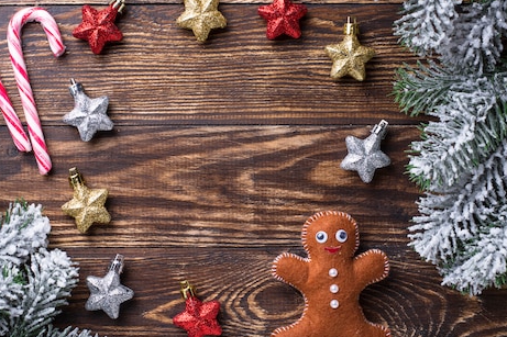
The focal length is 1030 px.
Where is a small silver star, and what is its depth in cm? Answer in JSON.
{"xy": [366, 154], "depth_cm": 83.7}
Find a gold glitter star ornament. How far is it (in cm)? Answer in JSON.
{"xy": [350, 55], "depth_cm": 83.5}
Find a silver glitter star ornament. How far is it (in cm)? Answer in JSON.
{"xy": [108, 290], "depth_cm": 83.7}
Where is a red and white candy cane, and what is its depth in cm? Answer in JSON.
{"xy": [24, 79], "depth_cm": 84.8}
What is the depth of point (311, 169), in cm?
85.8
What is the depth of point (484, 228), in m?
0.775
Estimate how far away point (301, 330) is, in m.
0.839
